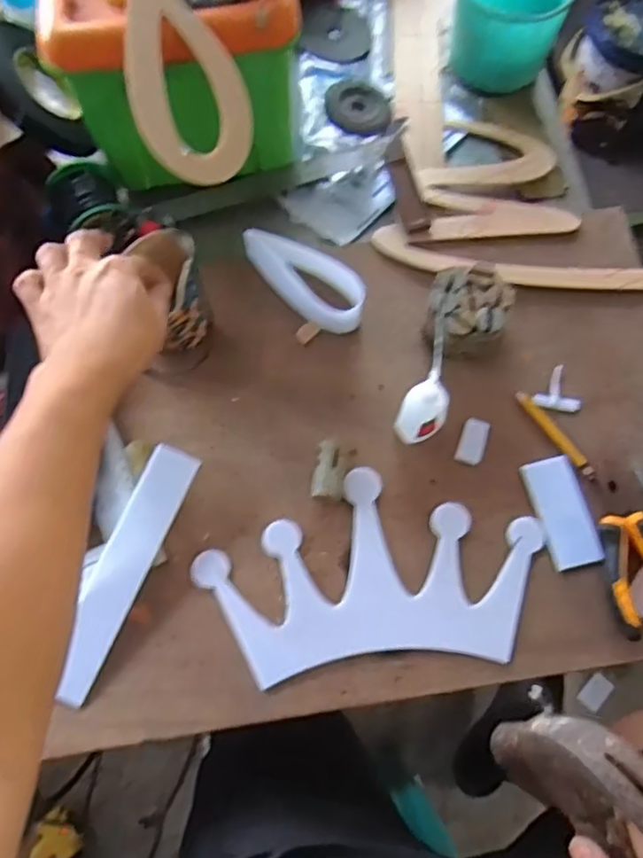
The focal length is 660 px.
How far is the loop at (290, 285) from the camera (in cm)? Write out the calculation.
Edges: (243, 240), (362, 313)
Actual size ≈ 13.0 cm
Size in the image = √((362 - 243)² + (313 - 240)²) = 140 px
Distance = focal length · actual size / size in the image = 660 · 13.0 / 140 = 61.3 cm
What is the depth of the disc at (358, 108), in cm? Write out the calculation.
Edges: (324, 108), (391, 108)
Actual size ≈ 7.3 cm
Size in the image = 391 - 324 = 67 px
Distance = focal length · actual size / size in the image = 660 · 7.3 / 67 = 71.9 cm
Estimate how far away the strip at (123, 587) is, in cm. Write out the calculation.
Edges: (180, 450), (56, 699)
Actual size ≈ 22.5 cm
Size in the image = √((180 - 56)² + (699 - 450)²) = 278 px
Distance = focal length · actual size / size in the image = 660 · 22.5 / 278 = 53.4 cm
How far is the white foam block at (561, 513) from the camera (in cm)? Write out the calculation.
Edges: (543, 459), (582, 567)
Actual size ≈ 9.6 cm
Size in the image = √((582 - 543)² + (567 - 459)²) = 115 px
Distance = focal length · actual size / size in the image = 660 · 9.6 / 115 = 55.1 cm
